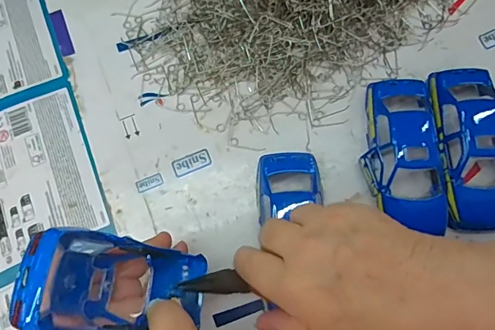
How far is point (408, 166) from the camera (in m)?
0.320
